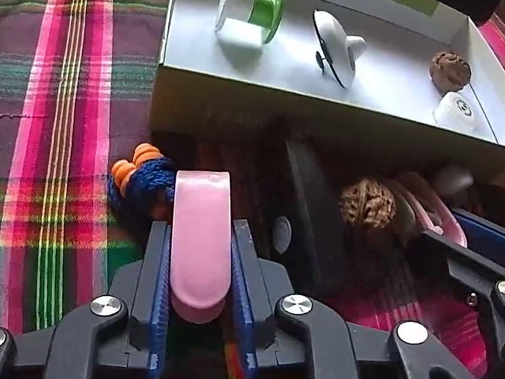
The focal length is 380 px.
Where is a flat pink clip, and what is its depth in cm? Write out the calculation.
Location: (199, 241)
Opposite edges: (171, 240), (230, 242)
Size in the image = √((230 - 171)² + (242 - 240)²) = 59 px
True size ≈ 1.7 cm
Distance = focal length × true size / size in the image = 380 × 1.7 / 59 = 10.9 cm
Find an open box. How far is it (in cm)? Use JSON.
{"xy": [322, 113], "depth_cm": 14.0}
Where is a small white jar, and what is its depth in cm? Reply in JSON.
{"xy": [457, 108], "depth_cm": 18.5}
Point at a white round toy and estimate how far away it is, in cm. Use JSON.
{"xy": [334, 48], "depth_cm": 17.6}
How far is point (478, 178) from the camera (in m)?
0.175
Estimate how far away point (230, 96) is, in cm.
13.7
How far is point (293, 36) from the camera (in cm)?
21.7
